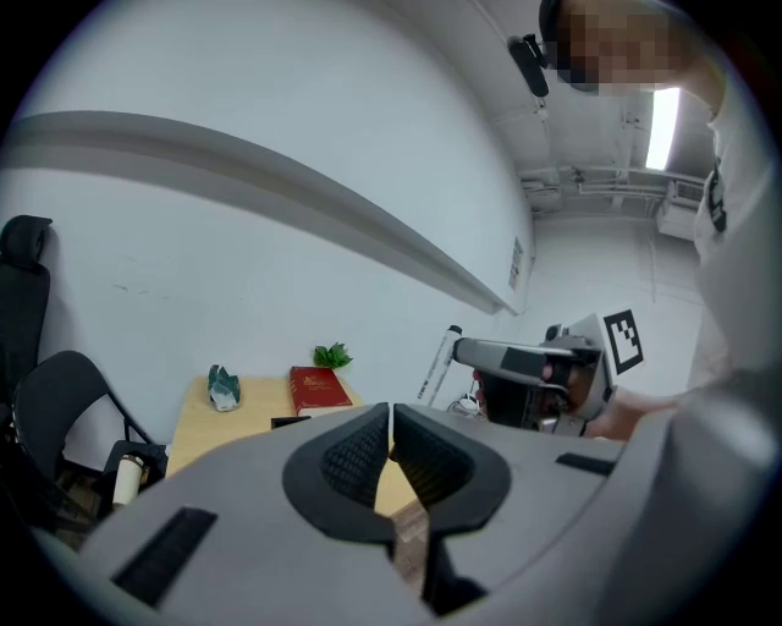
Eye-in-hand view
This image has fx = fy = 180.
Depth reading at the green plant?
About 79.0 centimeters.
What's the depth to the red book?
About 58.9 centimeters.
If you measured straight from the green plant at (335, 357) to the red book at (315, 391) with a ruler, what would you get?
About 21.6 centimeters.
